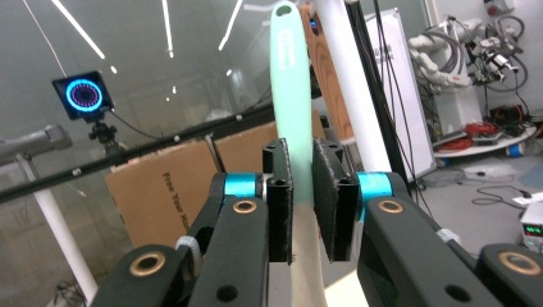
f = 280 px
How far is the surface at (94,33) away from the pole at (348,83)?
1) 10.80 m 2) 5.35 m 3) 2.65 m 4) 1.31 m
3
How far are the surface at (226,28) and the surface at (235,188) from each other?
1) 1.53 m 2) 5.14 m 3) 9.42 m 4) 2.80 m
4
In this photo, does the pole at (348,83) lie less than 0.4 m from the point the shot was taken from?
1) No 2) Yes
2
